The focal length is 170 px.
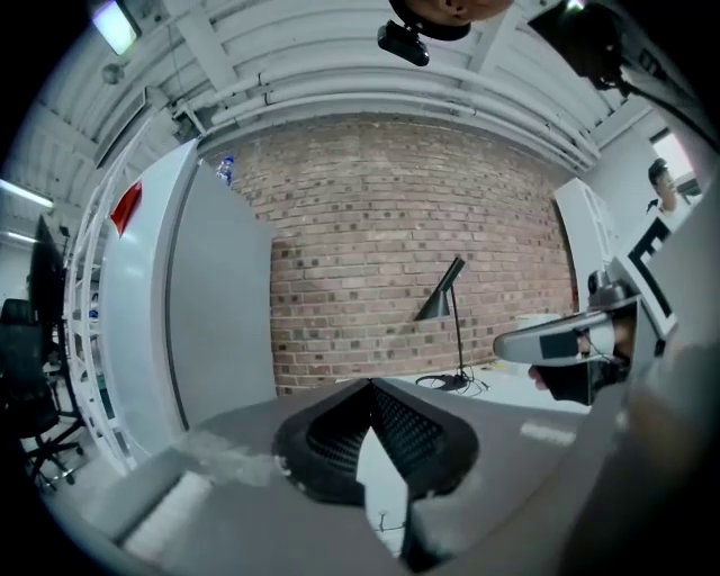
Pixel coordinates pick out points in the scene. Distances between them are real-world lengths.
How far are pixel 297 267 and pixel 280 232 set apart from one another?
0.220m

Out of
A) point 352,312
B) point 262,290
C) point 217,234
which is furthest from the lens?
point 352,312

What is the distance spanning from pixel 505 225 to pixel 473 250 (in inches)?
13.22

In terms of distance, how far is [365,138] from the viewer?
2.815ft

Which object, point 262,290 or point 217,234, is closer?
point 217,234

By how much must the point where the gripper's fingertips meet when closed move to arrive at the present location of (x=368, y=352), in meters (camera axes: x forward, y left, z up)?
(0.645, -0.015, -0.222)

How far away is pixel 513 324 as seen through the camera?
2.510ft

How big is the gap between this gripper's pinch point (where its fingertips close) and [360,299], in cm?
66.6

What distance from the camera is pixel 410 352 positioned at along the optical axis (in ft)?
2.478

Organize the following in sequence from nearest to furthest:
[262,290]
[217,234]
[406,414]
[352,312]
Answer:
1. [406,414]
2. [217,234]
3. [262,290]
4. [352,312]

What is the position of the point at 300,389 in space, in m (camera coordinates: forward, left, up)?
(0.737, 0.305, -0.474)

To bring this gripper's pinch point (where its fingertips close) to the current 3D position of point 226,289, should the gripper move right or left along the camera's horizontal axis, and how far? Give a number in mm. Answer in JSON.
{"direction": "left", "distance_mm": 429}

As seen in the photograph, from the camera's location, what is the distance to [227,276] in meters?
0.447

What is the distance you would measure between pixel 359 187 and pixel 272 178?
0.535m

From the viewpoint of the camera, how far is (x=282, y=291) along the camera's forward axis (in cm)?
77.7

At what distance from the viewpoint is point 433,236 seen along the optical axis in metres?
0.802

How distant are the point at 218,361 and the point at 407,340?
72.7 cm

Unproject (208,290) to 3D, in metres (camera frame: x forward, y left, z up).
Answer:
(0.368, 0.421, 0.006)

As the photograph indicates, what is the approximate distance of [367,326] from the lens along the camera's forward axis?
2.510ft

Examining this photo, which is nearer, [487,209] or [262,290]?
[262,290]

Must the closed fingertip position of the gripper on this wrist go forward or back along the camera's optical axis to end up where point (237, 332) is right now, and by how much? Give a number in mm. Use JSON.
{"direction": "forward", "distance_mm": 373}

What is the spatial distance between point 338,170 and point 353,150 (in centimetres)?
19.1

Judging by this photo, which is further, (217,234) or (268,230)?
(268,230)

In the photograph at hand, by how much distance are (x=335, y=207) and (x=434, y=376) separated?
94.0 centimetres

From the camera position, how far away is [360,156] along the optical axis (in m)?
0.843

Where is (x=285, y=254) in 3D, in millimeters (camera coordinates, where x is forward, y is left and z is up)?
(793, 390, 191)

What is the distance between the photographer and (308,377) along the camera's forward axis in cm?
74.3
